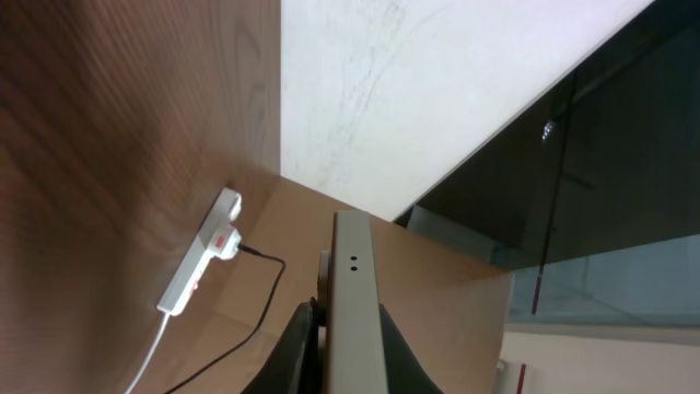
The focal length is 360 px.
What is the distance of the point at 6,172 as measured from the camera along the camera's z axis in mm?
196

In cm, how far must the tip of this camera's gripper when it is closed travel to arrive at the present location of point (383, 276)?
92.2

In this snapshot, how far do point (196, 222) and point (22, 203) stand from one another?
12.64 inches

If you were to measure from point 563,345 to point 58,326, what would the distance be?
7.092 ft

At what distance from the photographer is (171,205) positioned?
1.389ft

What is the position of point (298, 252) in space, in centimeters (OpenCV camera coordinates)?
(-15.2, 15.1, 98.1)

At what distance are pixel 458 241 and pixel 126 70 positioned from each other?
3.185 feet

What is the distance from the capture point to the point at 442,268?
1025 millimetres

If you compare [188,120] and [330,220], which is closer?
[188,120]

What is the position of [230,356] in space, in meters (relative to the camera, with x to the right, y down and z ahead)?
(-0.304, 0.393, 0.873)

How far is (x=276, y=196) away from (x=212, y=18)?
0.715m

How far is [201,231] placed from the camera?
549mm

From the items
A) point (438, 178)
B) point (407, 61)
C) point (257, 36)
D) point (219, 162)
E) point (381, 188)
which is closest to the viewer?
point (257, 36)

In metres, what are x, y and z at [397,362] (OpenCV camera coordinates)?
(0.008, 0.030, 0.063)

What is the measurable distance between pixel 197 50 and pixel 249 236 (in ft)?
2.295

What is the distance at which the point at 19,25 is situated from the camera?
16.9cm

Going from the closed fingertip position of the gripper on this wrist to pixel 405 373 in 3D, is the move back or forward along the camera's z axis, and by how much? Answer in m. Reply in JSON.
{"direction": "back", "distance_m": 0.035}

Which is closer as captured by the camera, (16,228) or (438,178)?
(16,228)

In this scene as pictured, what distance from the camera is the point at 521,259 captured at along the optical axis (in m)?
1.083

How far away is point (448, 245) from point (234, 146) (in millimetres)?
723

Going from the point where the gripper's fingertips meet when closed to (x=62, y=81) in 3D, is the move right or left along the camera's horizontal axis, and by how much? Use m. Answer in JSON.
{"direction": "left", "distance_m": 0.169}

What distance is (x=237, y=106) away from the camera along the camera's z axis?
1.610 feet

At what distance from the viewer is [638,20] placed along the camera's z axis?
348 millimetres

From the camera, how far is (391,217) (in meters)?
1.025

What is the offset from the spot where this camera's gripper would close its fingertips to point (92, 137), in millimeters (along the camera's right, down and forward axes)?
(-182, -76, 152)

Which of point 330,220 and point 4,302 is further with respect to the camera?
point 330,220

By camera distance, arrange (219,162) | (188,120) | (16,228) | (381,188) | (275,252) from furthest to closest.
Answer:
(275,252) → (381,188) → (219,162) → (188,120) → (16,228)
